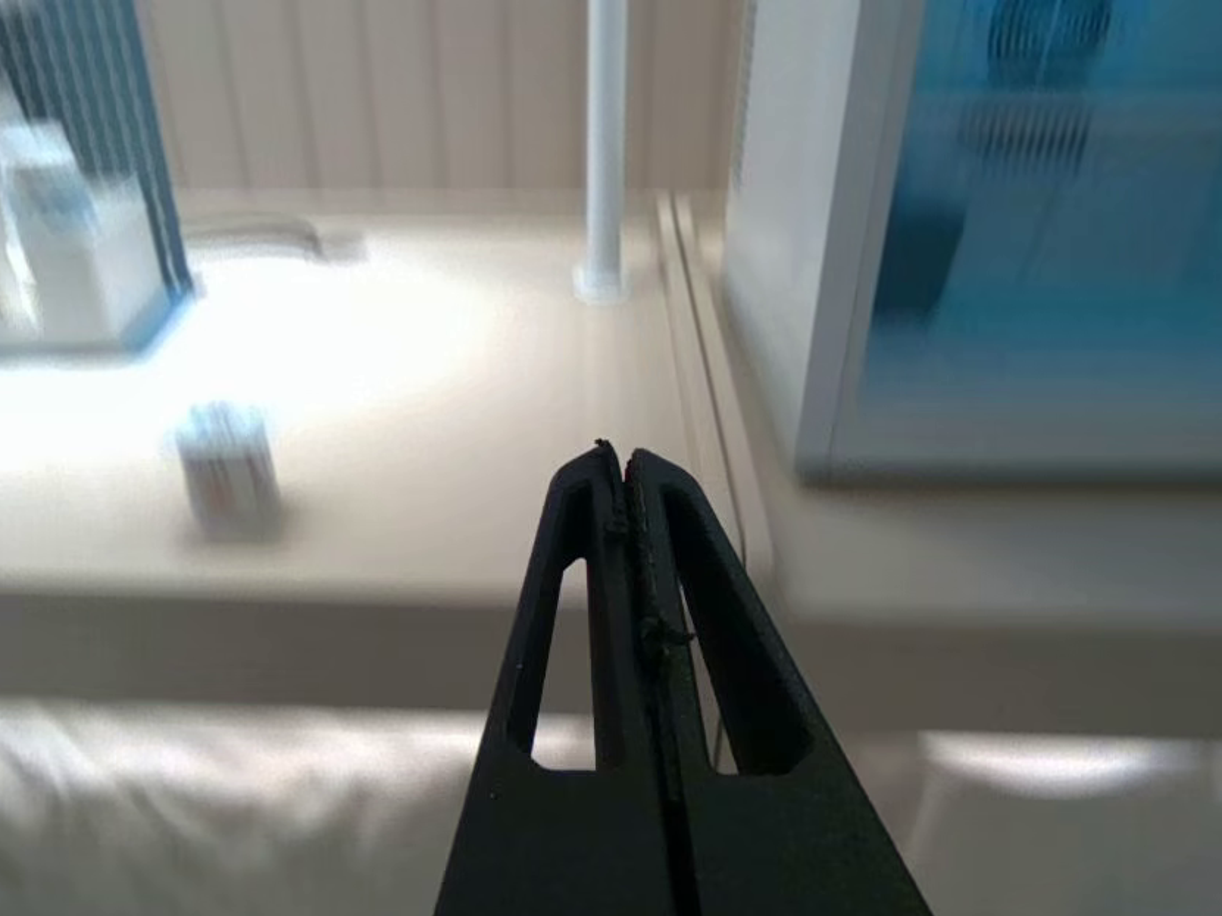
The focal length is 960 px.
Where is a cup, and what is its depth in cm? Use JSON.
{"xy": [230, 468], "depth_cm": 53.5}
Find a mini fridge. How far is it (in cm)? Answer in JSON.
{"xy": [774, 222], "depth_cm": 62.1}
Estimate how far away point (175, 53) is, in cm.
101.1
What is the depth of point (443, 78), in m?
1.015
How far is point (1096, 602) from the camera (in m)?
0.495
